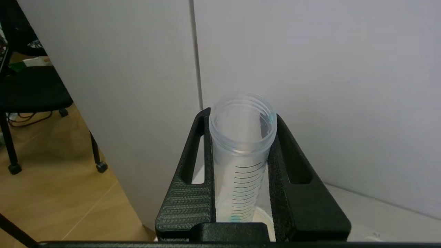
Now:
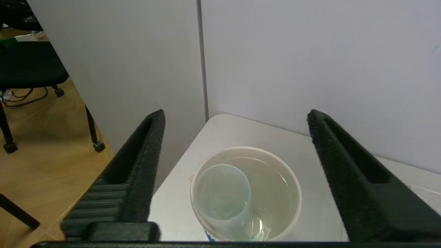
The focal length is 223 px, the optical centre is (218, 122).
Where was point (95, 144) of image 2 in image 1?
[97, 165]
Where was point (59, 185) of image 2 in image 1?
[62, 207]
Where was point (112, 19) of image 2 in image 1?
[119, 65]
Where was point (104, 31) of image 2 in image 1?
[112, 74]
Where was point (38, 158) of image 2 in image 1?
[41, 180]
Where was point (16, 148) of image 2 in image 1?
[20, 170]
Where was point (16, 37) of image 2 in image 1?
[24, 61]
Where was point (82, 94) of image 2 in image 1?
[88, 124]
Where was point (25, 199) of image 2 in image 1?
[28, 222]
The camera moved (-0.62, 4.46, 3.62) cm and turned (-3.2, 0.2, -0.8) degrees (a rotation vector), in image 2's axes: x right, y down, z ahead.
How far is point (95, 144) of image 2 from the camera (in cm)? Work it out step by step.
Match in image 1: (97, 165)
Lens distortion: small
Corrected for the turn = (97, 165) rotated by (3.2, -0.2, 0.8) degrees = (97, 151)
Parallax in y = 151 - 144 = 7 px, too small to triangulate
Depth by eye ≈ 145.5 cm
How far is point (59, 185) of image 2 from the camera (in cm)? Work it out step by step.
Match in image 1: (62, 207)
Lens distortion: small
Corrected for the turn = (62, 207) rotated by (3.2, -0.2, 0.8) degrees = (63, 191)
Parallax in y = 191 - 185 = 6 px, too small to triangulate
Depth by eye ≈ 128.4 cm
